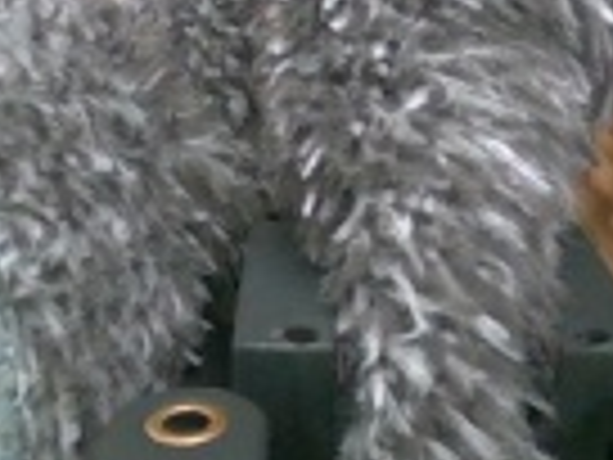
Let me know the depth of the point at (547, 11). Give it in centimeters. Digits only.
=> 9.7
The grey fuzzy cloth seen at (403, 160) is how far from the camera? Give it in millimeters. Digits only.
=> 91
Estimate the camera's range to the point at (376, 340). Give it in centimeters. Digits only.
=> 8.2
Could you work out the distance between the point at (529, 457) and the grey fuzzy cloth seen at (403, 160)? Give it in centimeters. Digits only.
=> 3.0
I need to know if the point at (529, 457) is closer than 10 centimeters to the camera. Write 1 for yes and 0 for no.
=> 1
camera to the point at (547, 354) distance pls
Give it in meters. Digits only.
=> 0.085
